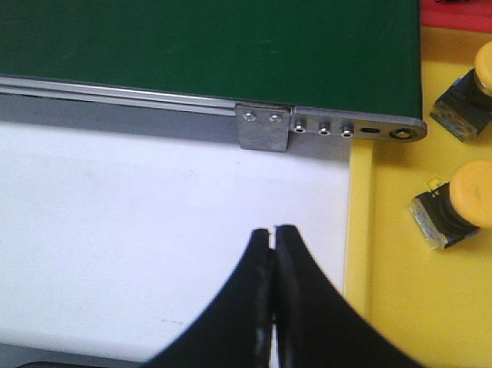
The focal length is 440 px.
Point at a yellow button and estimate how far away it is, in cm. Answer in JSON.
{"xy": [486, 194], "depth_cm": 23.7}
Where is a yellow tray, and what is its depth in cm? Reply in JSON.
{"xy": [479, 302], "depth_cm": 28.8}
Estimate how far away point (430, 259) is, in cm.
29.8
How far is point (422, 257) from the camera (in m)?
0.30
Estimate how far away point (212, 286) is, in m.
0.29
